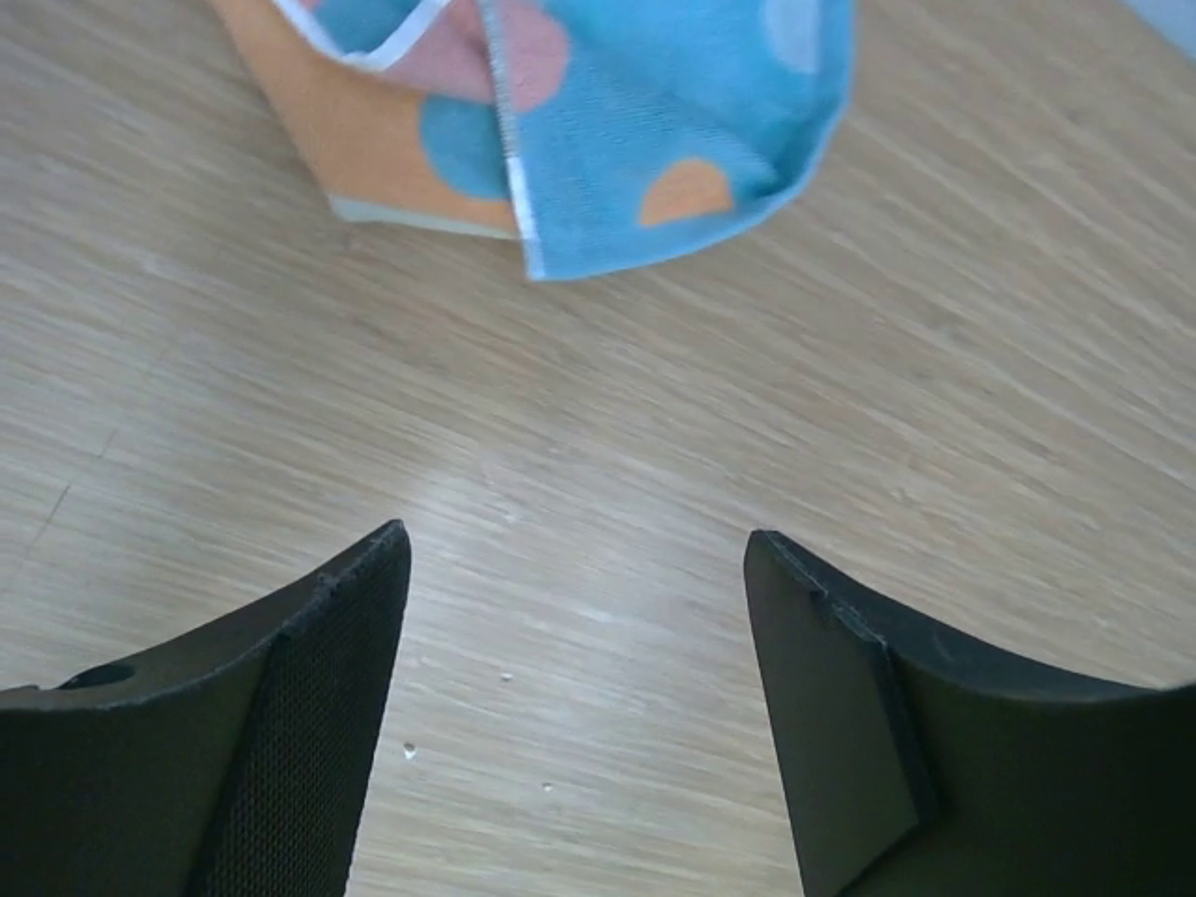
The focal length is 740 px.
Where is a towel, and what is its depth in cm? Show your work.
Pixel: (617, 135)
Edge pixels: (294, 139), (828, 139)
Size in pixels = 828 − 294 = 534 px
Actual size ≈ 19.8 cm
Distance = focal length × actual size ÷ size in pixels = 740 × 19.8 ÷ 534 = 27.4 cm
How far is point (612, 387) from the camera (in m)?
0.307
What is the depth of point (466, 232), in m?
0.272
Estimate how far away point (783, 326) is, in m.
0.321
